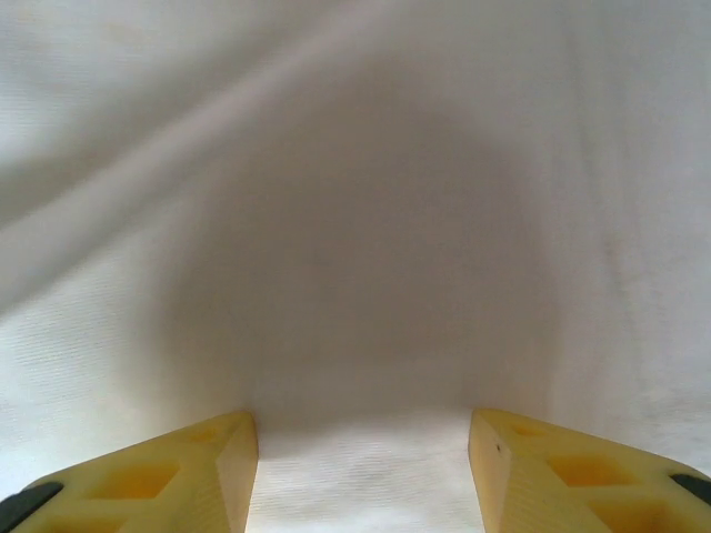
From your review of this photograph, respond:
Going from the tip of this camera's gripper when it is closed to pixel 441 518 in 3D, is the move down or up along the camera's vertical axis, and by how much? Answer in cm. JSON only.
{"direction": "down", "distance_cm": 2.6}

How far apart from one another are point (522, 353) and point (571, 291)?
0.017 meters

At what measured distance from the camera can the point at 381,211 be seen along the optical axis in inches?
3.37

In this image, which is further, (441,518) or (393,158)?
(441,518)

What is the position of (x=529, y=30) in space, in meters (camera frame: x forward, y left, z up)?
(0.078, -0.031, 0.043)

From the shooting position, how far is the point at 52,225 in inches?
3.28

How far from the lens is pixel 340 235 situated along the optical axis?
0.087 meters

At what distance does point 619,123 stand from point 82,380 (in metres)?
0.122

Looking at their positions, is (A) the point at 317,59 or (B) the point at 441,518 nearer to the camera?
(A) the point at 317,59

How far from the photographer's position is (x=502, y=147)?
0.083 metres

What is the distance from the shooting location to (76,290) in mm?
87

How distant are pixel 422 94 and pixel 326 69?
1.8 centimetres

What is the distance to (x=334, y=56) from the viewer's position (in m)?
0.078

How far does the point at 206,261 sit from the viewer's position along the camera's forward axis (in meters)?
0.087

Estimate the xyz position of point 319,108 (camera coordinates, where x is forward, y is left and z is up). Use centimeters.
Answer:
(8.0, 0.7, 2.9)

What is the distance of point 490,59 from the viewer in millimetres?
79

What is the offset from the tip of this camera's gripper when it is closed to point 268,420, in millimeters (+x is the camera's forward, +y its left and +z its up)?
(4, 21, 1)

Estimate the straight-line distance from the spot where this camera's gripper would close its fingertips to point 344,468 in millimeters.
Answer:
15

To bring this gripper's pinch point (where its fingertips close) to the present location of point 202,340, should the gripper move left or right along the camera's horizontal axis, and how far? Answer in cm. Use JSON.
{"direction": "left", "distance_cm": 3.4}

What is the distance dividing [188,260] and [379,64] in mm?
52

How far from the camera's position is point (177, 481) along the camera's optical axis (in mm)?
64

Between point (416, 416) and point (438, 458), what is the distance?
0.012m

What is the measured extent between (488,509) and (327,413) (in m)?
0.038

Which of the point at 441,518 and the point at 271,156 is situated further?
the point at 441,518

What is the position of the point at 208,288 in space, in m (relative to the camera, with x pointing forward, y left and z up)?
(0.088, 0.031, -0.004)
